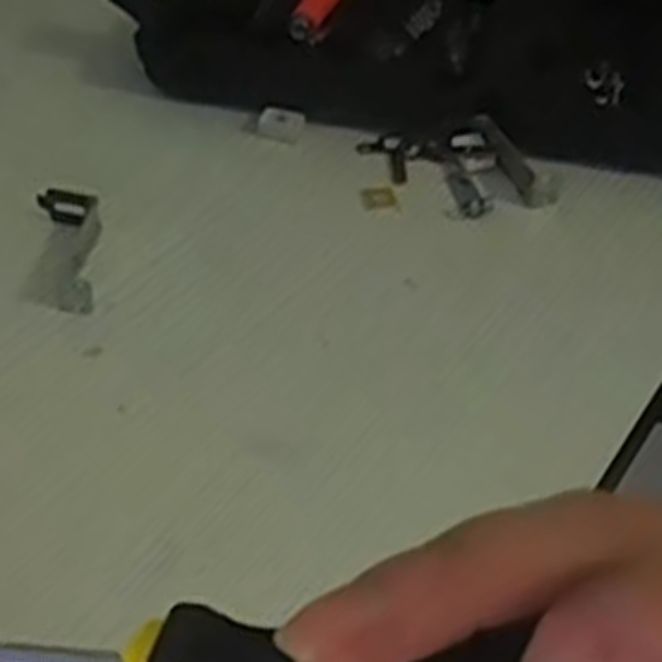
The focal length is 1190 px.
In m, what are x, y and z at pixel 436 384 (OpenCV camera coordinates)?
(0.040, 0.020, 0.447)

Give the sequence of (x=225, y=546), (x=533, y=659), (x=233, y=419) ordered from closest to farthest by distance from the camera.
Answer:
(x=533, y=659) → (x=225, y=546) → (x=233, y=419)

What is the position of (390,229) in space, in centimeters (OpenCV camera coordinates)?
(2.5, -4.3, 50.4)

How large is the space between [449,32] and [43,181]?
0.218 meters

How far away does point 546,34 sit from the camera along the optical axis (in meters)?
0.603

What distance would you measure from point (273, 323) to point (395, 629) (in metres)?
0.314

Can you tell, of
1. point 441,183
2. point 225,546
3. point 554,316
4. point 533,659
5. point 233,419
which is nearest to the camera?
point 533,659

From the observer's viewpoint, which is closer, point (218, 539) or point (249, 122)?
point (218, 539)

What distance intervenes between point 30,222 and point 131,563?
0.603 ft

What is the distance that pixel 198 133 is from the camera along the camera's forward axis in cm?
55.5

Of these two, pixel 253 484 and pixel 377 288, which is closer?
pixel 253 484

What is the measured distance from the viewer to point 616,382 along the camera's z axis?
1.465 feet

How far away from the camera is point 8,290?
1.564 feet

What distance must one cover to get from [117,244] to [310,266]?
80 mm

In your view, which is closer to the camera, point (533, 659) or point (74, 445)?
point (533, 659)

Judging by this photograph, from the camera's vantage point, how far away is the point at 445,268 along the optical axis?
0.486 m

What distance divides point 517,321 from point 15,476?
7.87 inches

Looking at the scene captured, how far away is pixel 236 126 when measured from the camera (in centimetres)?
56.0

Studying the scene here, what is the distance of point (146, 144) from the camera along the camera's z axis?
54.1 cm

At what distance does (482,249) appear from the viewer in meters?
0.495

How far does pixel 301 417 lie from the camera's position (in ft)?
1.409

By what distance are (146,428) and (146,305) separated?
6.6 centimetres

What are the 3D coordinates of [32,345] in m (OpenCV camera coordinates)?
(-0.112, 0.006, 0.452)
